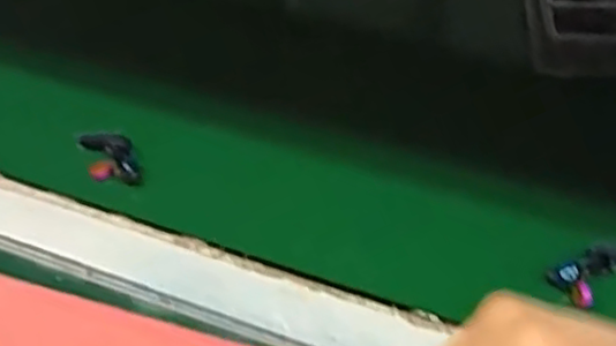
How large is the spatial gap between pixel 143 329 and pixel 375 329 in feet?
0.381

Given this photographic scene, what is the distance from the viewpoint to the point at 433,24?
4.483 feet

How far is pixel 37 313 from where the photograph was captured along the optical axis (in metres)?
0.417

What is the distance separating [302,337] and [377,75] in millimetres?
1049

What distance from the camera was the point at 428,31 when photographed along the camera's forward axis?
1371 mm

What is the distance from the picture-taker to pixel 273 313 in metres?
0.413

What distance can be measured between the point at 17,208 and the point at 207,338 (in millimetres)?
154

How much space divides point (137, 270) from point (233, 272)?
5.3 cm

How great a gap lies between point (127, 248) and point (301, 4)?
0.973 metres

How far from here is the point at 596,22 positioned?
0.509m

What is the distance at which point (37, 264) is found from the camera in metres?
0.449

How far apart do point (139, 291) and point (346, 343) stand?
118mm

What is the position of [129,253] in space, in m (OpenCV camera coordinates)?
(-0.097, 0.044, 0.450)

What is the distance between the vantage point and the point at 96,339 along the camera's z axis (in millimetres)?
408

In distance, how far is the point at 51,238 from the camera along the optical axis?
463 mm

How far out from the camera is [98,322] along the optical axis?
0.412 metres

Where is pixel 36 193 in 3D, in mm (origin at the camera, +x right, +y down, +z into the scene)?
(-158, 11, 484)

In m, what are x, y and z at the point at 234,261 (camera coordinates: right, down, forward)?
(-0.039, 0.048, 0.437)
